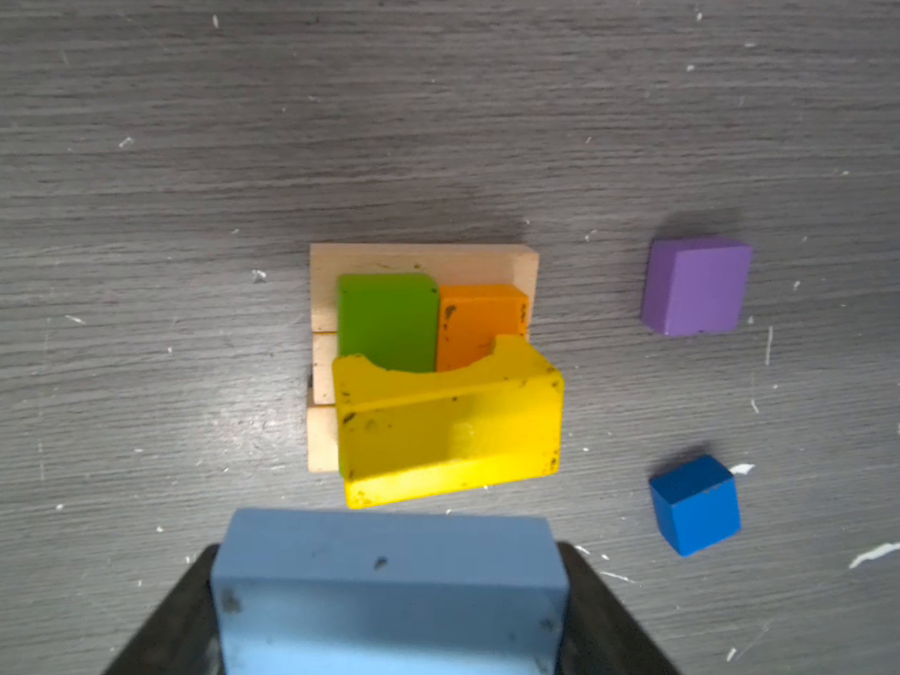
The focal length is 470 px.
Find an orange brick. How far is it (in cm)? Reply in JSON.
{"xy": [481, 325], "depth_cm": 14.4}
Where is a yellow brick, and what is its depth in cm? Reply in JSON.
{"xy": [452, 434], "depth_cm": 12.2}
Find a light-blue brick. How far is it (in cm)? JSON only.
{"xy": [390, 603], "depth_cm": 7.5}
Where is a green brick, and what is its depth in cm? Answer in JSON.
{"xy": [386, 322], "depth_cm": 13.9}
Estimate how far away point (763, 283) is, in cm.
18.8
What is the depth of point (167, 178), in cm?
14.7
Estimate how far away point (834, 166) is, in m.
0.177
